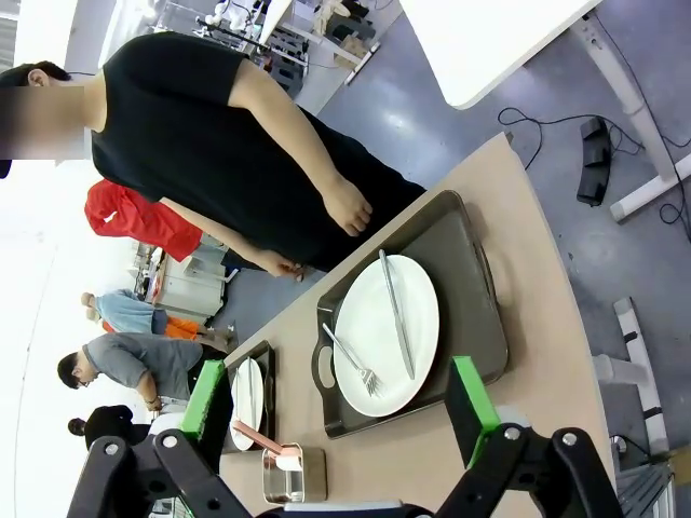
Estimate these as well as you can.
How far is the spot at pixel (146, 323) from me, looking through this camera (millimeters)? 3398 mm
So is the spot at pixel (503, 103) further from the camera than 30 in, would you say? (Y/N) Y
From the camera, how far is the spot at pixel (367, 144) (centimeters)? 253 cm
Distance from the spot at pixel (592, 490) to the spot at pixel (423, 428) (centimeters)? 48 cm
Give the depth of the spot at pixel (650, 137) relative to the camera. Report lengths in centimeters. 78 cm
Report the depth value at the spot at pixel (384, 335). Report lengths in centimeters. 62 cm
